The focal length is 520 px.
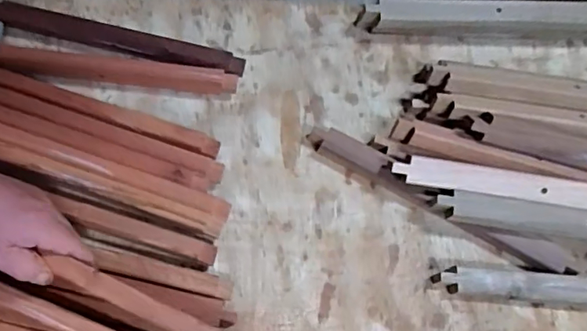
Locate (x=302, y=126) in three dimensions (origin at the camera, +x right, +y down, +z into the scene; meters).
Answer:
(0.008, -0.045, 0.636)

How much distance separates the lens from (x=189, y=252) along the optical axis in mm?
521

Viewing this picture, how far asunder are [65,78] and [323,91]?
31.2cm

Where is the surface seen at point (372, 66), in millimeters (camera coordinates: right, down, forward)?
(93, -121, 684)

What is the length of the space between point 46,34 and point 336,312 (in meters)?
0.47

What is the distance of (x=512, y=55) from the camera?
2.407ft

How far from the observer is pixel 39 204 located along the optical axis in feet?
1.36

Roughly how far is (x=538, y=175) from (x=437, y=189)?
10.8 cm

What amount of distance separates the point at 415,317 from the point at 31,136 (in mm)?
457

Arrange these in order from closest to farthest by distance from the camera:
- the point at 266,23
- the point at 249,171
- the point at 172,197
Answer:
1. the point at 172,197
2. the point at 249,171
3. the point at 266,23

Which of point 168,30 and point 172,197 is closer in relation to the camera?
point 172,197

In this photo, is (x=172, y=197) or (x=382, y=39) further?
(x=382, y=39)

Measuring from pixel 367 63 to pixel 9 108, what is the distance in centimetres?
43.1

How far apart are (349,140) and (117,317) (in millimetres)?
323

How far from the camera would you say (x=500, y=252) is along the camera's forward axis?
0.61 meters

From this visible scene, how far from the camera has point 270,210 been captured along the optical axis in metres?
0.58

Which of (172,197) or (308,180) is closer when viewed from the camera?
(172,197)

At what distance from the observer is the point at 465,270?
0.58m

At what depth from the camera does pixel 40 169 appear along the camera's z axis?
52.1cm

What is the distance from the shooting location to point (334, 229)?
59.2 centimetres

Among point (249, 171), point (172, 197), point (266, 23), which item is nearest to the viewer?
point (172, 197)

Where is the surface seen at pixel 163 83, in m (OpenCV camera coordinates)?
(-0.154, -0.097, 0.602)

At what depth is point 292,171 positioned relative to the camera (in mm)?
610
